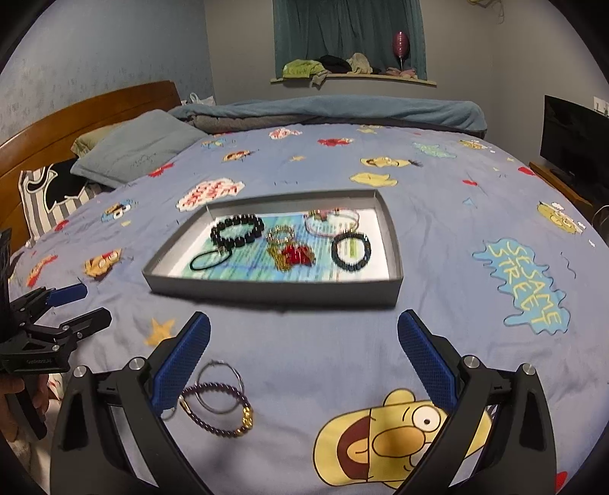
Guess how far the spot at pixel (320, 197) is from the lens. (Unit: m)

0.35 meters

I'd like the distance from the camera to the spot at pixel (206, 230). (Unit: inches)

15 inches

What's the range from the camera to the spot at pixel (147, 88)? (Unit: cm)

111 centimeters

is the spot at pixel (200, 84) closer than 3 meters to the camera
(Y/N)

Y

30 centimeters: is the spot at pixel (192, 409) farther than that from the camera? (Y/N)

N

